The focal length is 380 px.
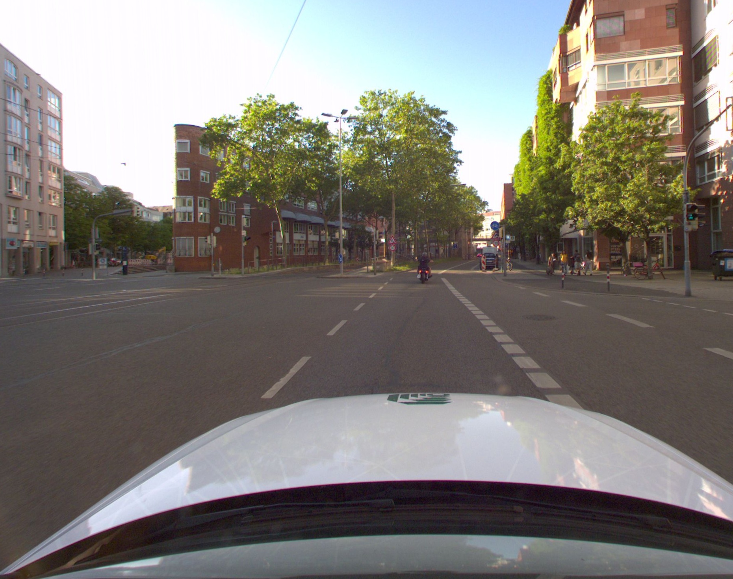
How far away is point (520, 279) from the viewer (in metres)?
20.7

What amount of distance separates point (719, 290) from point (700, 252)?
1645 centimetres

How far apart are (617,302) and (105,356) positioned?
11.7 m

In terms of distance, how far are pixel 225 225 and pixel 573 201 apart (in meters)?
43.9

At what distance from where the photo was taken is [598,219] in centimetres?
1965

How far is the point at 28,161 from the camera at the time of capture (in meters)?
41.2

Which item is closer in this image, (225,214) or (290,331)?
(290,331)

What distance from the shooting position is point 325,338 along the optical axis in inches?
274

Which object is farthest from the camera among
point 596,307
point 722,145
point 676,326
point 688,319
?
point 722,145

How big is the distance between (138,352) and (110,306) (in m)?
7.82

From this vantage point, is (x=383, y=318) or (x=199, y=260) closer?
(x=383, y=318)

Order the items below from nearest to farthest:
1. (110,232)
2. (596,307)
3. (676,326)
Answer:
(676,326) → (596,307) → (110,232)

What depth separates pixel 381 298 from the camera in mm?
12760

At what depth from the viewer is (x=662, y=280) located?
1756cm

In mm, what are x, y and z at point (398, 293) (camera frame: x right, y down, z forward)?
(1284, 118, 14568)

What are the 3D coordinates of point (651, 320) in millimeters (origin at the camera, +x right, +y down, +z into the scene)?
(5823, 650, 7243)

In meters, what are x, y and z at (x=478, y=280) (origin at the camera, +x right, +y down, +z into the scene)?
(6.22, -0.48, 20.38)

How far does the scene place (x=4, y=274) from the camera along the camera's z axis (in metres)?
38.2

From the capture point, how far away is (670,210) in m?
17.6

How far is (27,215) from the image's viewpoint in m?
41.6

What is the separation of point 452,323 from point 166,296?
40.8ft

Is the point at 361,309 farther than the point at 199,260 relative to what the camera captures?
No

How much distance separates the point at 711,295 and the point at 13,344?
688 inches
